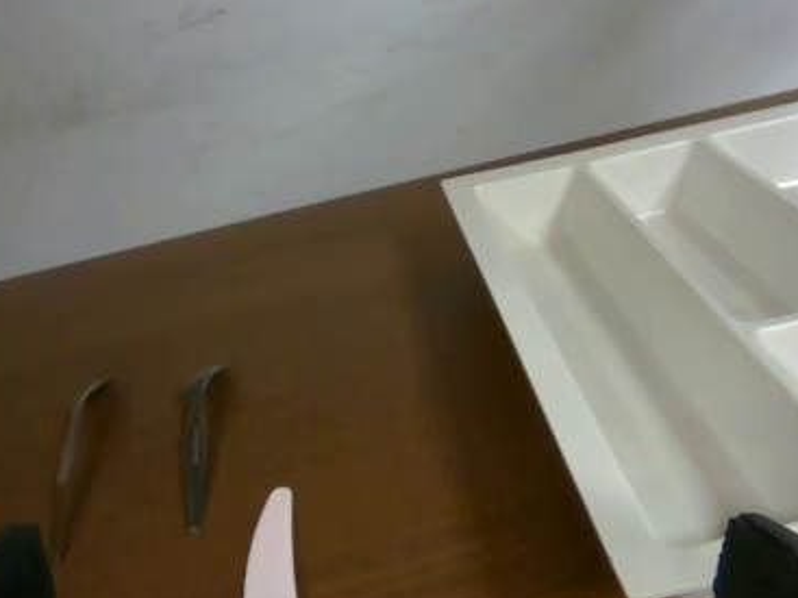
<question>How much lateral travel brings the tool tip in line with the pale plastic knife? Report lengths in mm. Number only. Use signs: + is left.</question>
<answer>+50</answer>
<question>Up-down offset from the TCP line to the pale plastic knife, per the wrist camera? Report lengths in mm. Number only. Count up as positive.</question>
<answer>-161</answer>
